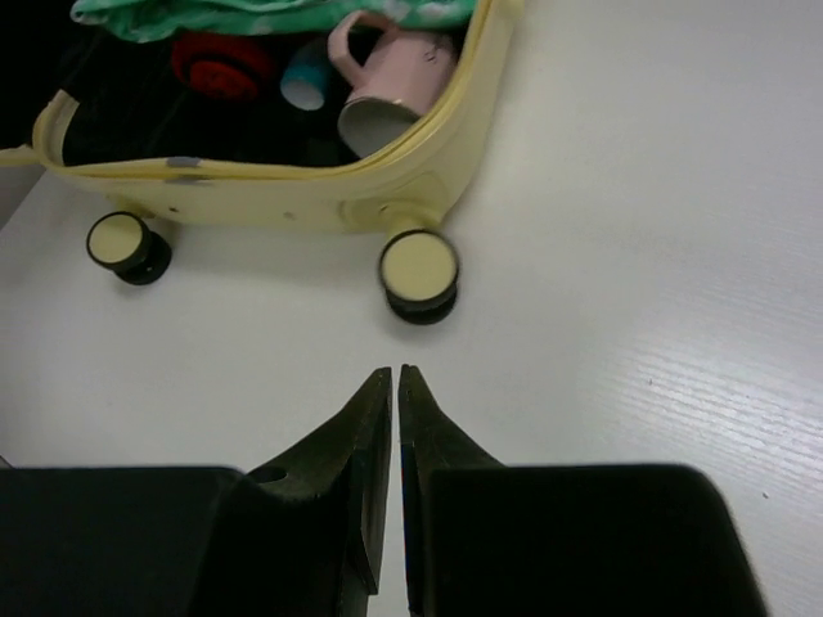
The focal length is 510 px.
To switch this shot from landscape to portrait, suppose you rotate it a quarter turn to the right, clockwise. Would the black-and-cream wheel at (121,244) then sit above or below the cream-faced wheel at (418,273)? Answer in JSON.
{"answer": "above"}

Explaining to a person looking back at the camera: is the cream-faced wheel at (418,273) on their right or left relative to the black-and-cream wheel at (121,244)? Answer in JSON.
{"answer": "left"}

